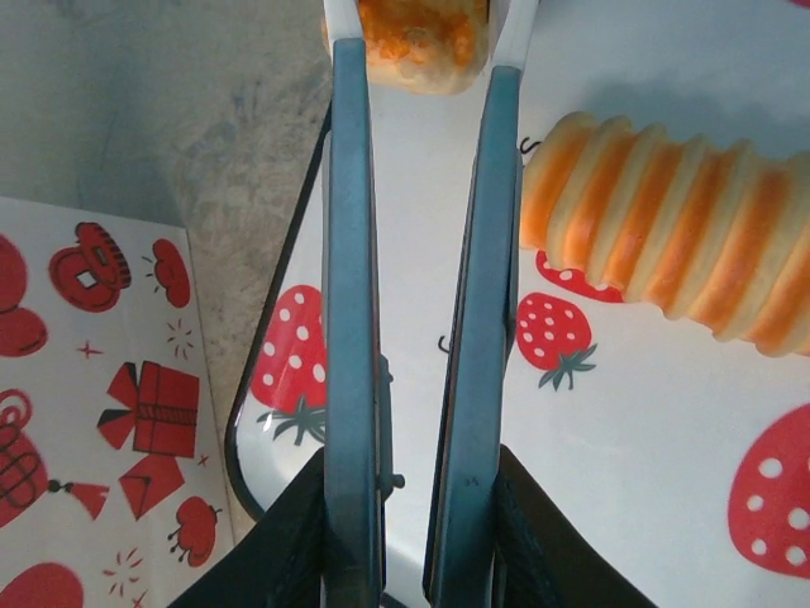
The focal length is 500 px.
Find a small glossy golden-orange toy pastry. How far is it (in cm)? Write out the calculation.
Pixel: (692, 227)
Endpoints: (658, 306), (690, 139)
Size in pixels = sqrt((690 - 658)^2 + (306 - 139)^2) = 170 px
True size: about 6.0 cm
Distance = focal length * true size / size in pixels = 500 * 6.0 / 170 = 17.6 cm
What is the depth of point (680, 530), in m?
0.200
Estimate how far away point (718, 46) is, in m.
0.198
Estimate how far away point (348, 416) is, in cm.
8.2
